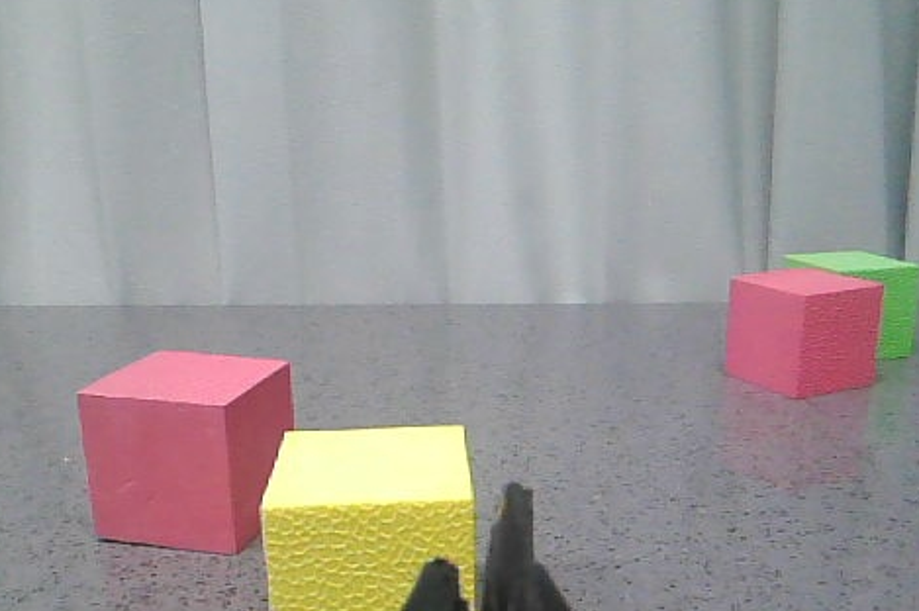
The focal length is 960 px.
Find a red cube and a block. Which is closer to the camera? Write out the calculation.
Red cube: at (802, 328), depth ~ 52.8 cm
Block: at (185, 427), depth ~ 35.3 cm
Compare the depths: 35.3 < 52.8
Answer: block
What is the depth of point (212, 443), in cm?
35.3
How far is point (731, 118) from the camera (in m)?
0.738
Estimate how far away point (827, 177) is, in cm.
73.5
